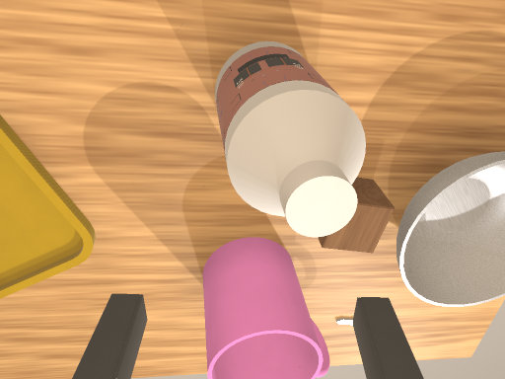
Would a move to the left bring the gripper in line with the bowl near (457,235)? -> no
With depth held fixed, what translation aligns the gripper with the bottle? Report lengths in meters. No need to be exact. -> right: 0.02 and up: 0.03
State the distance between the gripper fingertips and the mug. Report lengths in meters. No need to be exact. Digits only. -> 0.16
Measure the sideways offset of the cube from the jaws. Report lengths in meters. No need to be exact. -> right: 0.08
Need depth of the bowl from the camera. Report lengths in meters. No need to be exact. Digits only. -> 0.38
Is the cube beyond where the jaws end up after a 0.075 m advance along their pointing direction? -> yes
